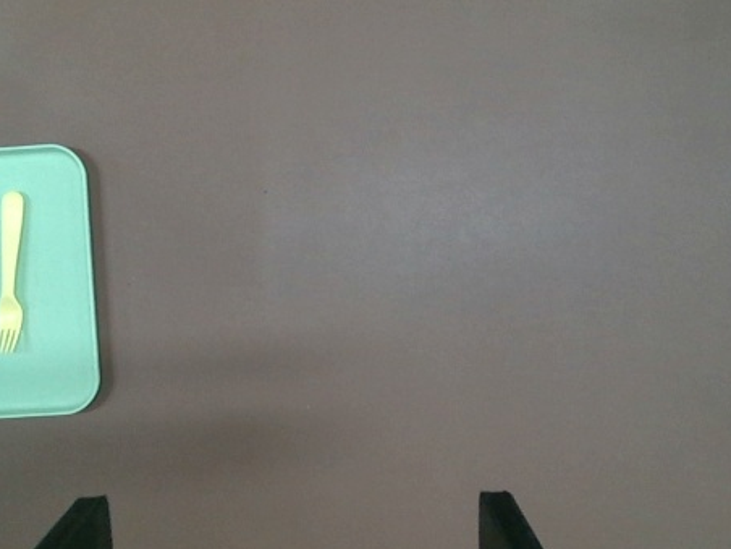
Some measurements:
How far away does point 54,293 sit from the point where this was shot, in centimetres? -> Somewhere near 60.5 centimetres.
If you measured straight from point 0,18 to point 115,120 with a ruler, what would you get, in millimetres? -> That's roughly 156 millimetres.
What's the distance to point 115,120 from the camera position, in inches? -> It's 24.0 inches away.
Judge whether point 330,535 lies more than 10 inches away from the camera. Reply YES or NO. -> YES
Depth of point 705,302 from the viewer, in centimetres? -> Close to 63.1 centimetres.
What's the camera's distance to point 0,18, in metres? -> It's roughly 0.606 metres from the lens.
